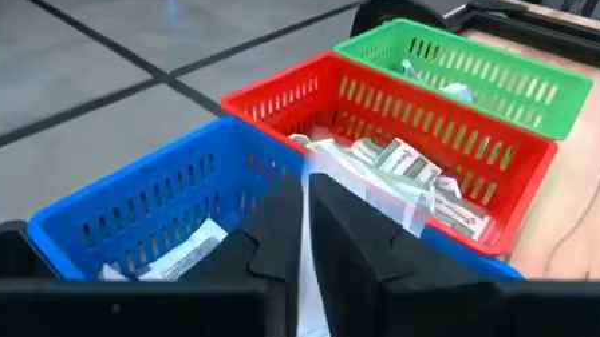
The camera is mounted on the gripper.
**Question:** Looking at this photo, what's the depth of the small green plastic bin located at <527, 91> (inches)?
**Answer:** Estimated at 12.8 inches.

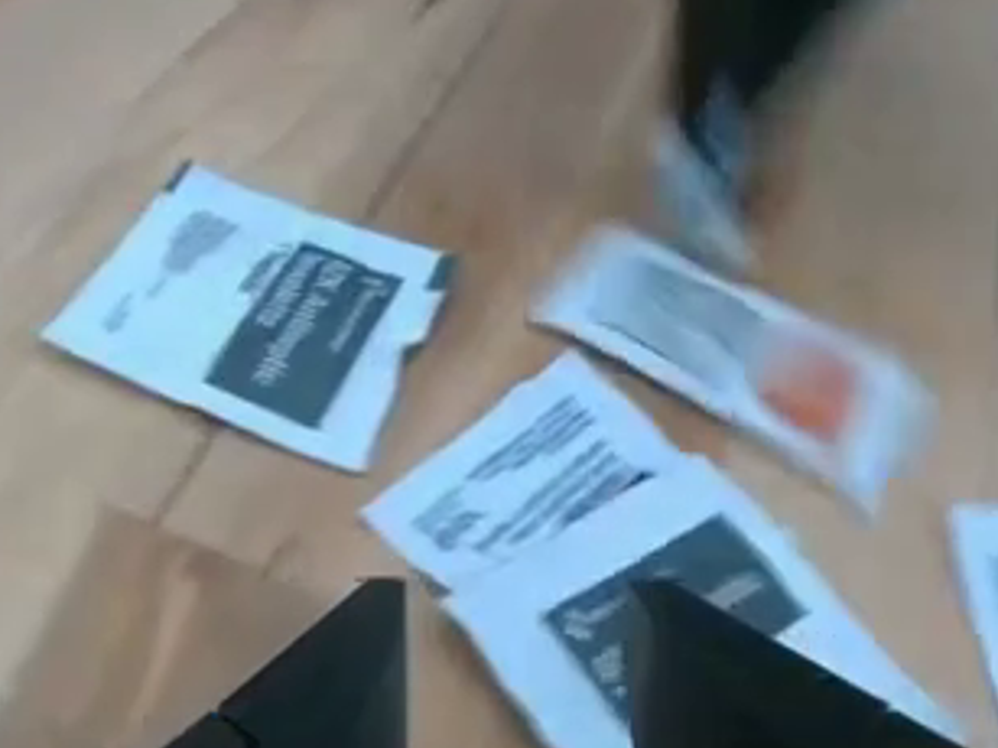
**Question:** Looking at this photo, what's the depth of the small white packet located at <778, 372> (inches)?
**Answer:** Estimated at 7.4 inches.

